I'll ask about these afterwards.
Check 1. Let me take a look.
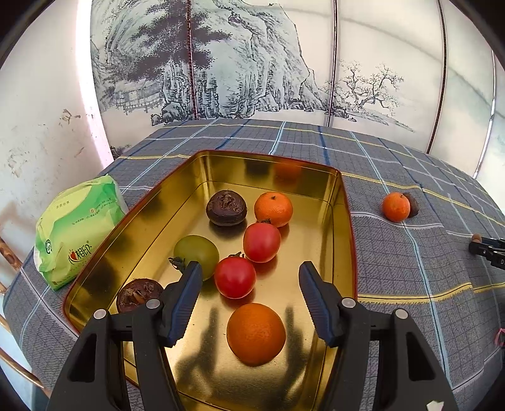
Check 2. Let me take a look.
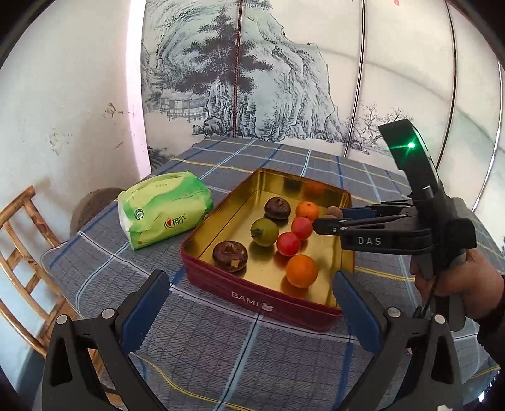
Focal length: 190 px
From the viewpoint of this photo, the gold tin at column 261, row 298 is 6.5 inches away.
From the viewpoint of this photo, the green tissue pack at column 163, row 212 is 9.2 inches away.
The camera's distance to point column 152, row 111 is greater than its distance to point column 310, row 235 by 19.7 inches.
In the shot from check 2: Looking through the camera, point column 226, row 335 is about 6.3 inches away.
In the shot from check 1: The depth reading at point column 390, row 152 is 16.1 inches.
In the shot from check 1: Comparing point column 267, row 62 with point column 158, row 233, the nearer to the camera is point column 158, row 233.
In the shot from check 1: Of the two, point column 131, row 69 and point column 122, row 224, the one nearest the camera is point column 122, row 224.
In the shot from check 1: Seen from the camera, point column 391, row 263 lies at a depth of 6.3 inches.
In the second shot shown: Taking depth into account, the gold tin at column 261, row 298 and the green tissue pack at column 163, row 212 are 6.4 inches apart.
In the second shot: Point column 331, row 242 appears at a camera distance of 10.8 inches.
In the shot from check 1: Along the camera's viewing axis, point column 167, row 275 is 6.1 inches out.
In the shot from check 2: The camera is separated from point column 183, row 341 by 5.8 inches.
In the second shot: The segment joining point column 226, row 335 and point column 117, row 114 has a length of 40.8 inches.
